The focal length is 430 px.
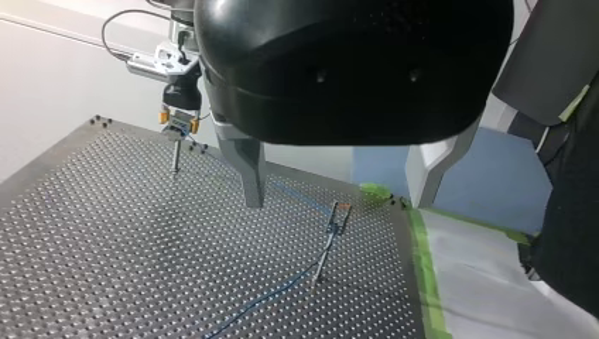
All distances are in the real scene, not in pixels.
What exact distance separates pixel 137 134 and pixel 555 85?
1288 mm

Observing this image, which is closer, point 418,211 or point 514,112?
point 418,211

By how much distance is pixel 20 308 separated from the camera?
0.569 metres

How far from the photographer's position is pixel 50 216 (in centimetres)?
73.1

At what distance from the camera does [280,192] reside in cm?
99.4

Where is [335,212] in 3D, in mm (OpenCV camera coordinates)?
(52, 49, 712)

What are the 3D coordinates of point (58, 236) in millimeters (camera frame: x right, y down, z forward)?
(-398, 87, 698)

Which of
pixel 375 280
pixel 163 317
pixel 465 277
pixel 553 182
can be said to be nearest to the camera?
pixel 163 317

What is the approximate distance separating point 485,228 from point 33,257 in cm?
100.6

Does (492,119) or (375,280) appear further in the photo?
(492,119)

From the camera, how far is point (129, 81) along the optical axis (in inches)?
58.99

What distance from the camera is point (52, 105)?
1.563m

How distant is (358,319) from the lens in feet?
2.343

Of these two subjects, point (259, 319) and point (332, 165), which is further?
point (332, 165)

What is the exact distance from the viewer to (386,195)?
43.53 inches

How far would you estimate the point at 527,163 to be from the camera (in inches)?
56.21

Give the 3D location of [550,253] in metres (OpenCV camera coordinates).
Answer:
(0.573, 0.165, 1.004)

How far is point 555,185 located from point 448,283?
1.398 feet

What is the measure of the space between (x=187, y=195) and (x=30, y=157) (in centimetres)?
115.6

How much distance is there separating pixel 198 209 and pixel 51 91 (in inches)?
40.81

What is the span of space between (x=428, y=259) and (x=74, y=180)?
73.8 centimetres

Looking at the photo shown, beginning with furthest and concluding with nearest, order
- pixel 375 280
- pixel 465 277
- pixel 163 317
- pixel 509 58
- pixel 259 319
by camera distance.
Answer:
1. pixel 509 58
2. pixel 465 277
3. pixel 375 280
4. pixel 259 319
5. pixel 163 317

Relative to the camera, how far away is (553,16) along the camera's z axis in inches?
55.33
